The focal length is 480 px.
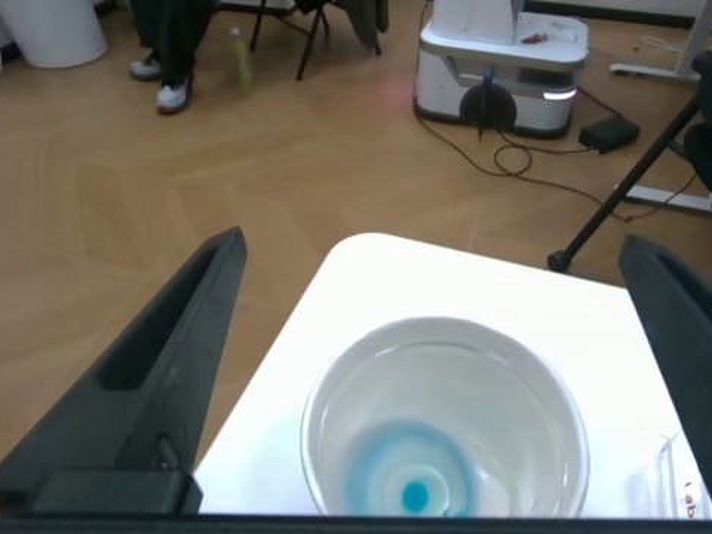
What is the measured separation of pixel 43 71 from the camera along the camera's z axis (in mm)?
2206

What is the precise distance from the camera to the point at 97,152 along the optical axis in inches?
68.01

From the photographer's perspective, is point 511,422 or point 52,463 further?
point 511,422

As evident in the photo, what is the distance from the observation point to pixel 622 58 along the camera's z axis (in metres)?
2.179

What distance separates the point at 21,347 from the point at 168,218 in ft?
1.619

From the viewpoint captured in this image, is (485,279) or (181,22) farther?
(181,22)

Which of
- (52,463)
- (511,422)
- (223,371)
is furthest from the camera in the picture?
(223,371)

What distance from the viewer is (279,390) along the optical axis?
0.237 meters

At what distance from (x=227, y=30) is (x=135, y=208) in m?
1.420

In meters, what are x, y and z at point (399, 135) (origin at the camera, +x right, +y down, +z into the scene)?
(0.161, -0.475, 1.723)

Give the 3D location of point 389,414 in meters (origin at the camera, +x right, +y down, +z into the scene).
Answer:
(0.011, 0.047, 0.153)

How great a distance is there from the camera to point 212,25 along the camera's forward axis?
2531 millimetres

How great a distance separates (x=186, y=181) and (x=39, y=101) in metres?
0.936

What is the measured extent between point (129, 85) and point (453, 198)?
4.944 ft

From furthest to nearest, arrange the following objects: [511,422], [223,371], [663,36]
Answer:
[663,36] > [223,371] > [511,422]

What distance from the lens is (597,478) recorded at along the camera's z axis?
0.652 ft

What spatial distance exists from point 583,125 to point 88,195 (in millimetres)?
1742

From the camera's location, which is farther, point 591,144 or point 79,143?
point 79,143

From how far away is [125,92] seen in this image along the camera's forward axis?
2.042 metres

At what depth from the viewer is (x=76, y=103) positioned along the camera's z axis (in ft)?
6.537

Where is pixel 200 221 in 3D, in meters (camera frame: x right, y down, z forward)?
(-0.451, -0.133, 1.439)

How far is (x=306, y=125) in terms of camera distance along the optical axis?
1797 millimetres

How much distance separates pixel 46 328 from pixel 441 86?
1.410 meters
